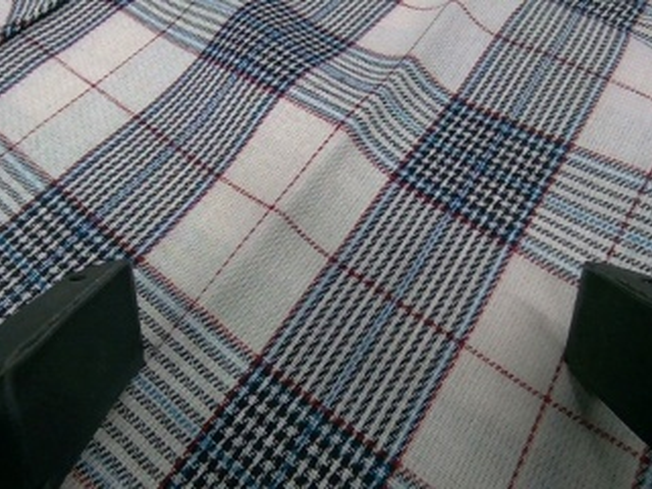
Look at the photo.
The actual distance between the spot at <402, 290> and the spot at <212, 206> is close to 5 cm.
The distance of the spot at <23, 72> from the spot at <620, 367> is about 17 cm.
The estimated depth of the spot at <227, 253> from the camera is 10 cm.
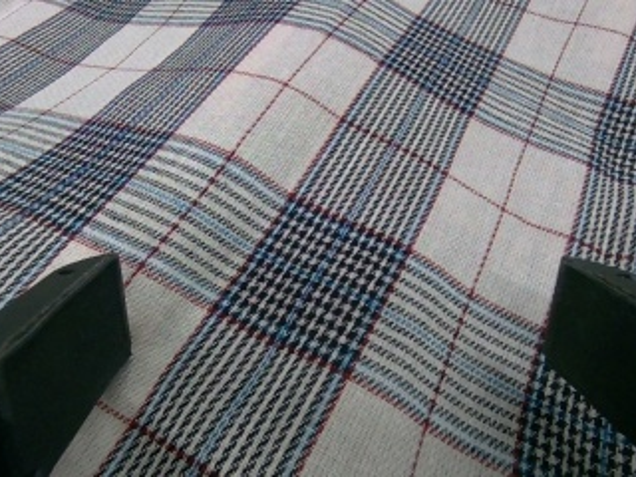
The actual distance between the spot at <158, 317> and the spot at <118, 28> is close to 15 cm.
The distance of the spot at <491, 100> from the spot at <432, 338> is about 10 cm.
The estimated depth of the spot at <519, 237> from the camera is 13 cm.
